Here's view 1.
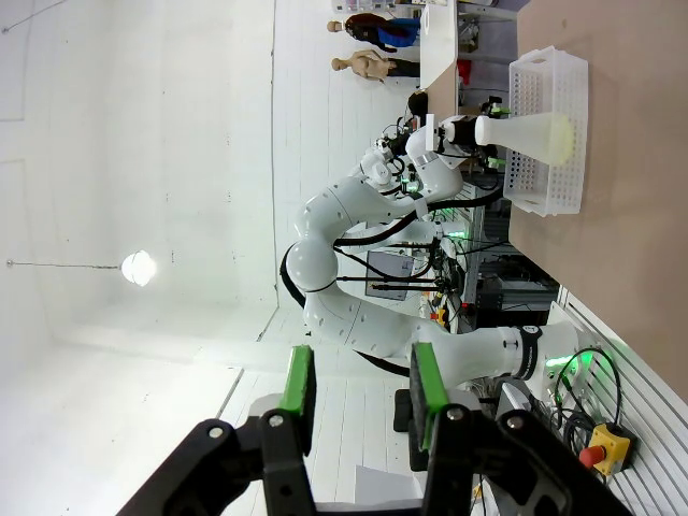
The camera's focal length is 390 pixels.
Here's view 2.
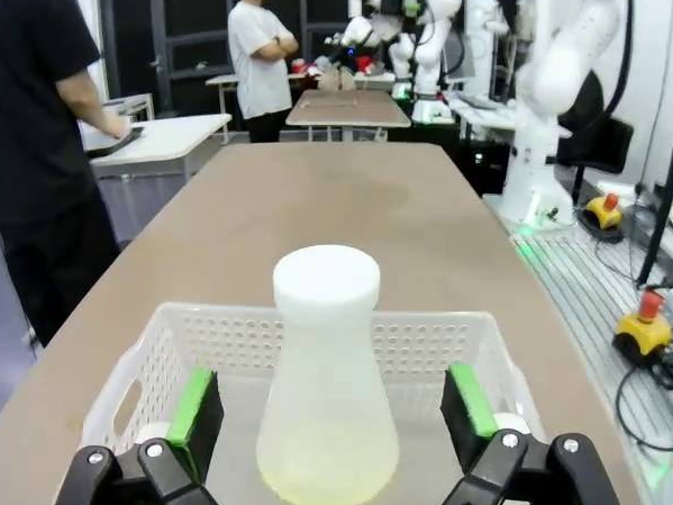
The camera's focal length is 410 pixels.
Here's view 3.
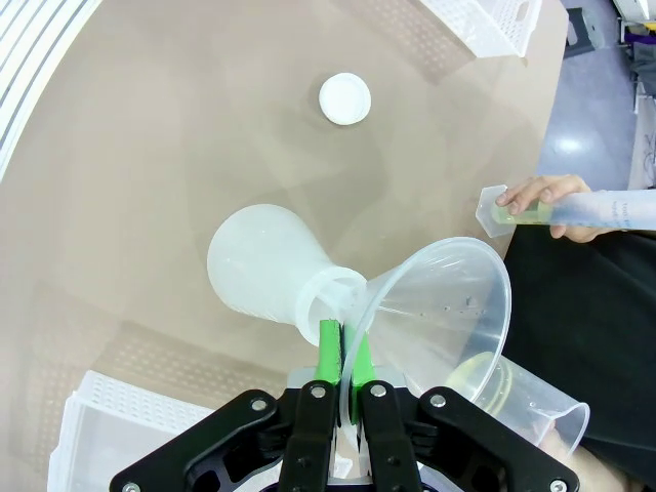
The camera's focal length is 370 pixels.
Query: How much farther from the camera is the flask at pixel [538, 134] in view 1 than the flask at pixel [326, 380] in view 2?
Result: 1.2 feet.
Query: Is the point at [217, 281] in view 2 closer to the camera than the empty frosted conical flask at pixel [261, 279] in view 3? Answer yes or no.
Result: No.
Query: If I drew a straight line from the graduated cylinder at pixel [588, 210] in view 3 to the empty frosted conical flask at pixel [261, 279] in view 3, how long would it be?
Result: 1.1 feet.
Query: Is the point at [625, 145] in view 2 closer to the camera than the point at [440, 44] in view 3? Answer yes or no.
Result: No.
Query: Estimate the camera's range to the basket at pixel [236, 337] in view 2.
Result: 1.1 feet.
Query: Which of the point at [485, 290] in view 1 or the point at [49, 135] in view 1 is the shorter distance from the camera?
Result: The point at [485, 290] in view 1.
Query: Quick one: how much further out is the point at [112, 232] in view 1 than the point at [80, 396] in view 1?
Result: 5.1 feet.
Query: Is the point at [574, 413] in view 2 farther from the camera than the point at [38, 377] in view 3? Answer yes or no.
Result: Yes.
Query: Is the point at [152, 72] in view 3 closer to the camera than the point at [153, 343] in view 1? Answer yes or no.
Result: Yes.
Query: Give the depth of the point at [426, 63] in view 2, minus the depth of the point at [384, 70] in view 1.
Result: -6.5 feet.
